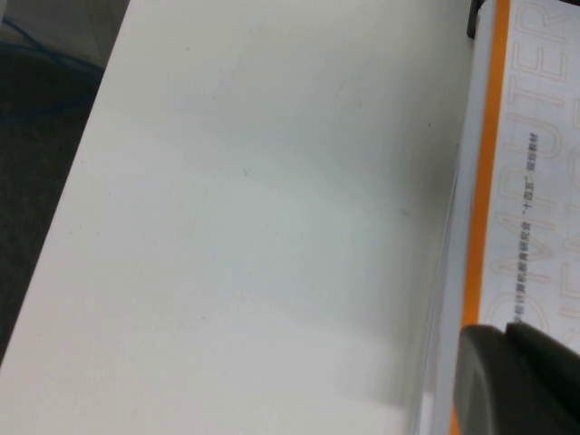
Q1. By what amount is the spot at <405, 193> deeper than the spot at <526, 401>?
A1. Roughly 8.4in.

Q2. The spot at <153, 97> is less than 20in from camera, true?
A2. Yes.

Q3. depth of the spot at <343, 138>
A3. Roughly 11.7in.

